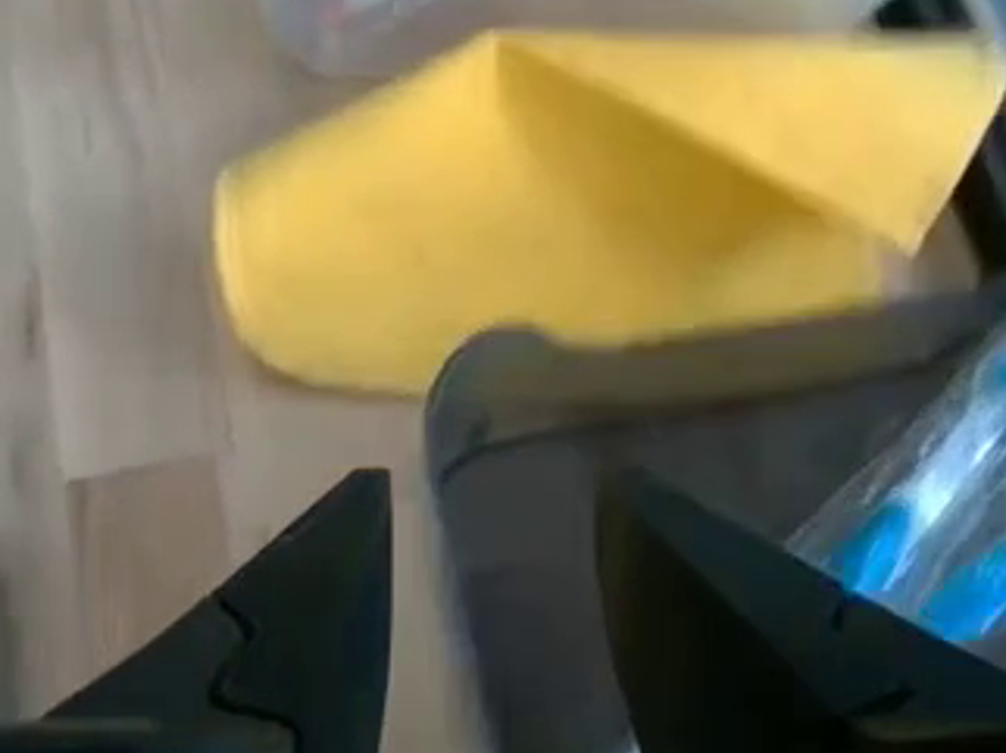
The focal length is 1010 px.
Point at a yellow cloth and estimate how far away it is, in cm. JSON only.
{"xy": [604, 189], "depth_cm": 29.2}
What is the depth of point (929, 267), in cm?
31.1
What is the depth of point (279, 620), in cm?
6.9
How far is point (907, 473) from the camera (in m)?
0.25
